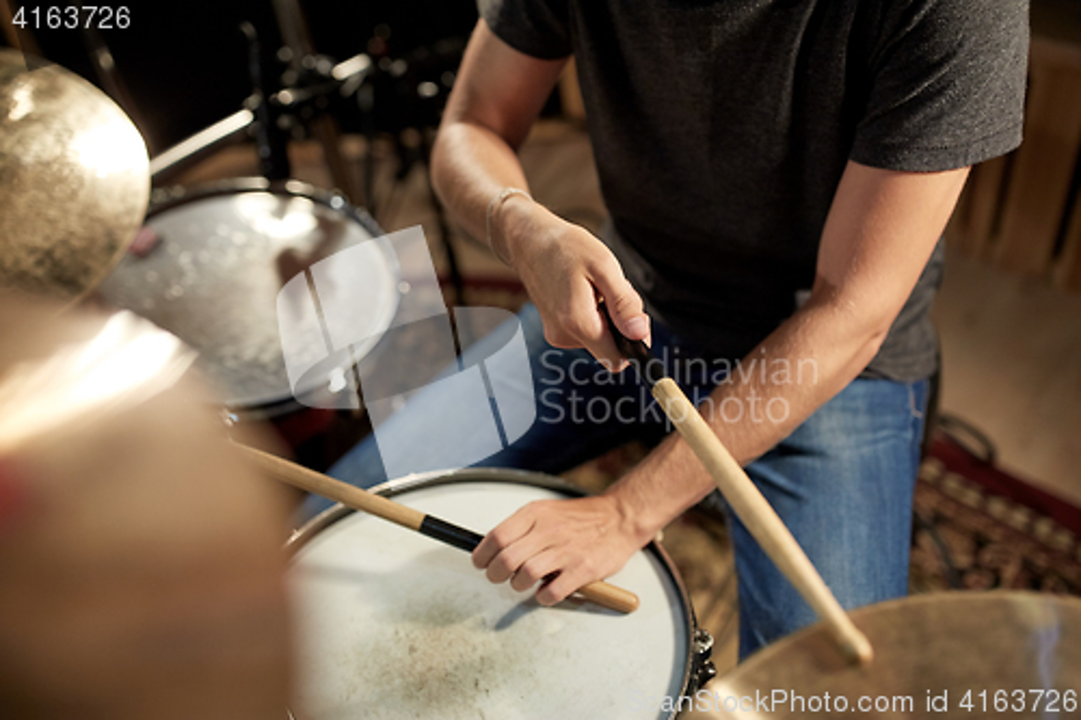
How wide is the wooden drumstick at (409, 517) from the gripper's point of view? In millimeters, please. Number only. 16
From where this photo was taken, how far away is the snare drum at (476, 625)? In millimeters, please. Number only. 815
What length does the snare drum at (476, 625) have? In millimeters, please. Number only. 349
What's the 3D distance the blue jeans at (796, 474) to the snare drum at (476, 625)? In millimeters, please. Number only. 366
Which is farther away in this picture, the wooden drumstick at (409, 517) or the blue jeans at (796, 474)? blue jeans
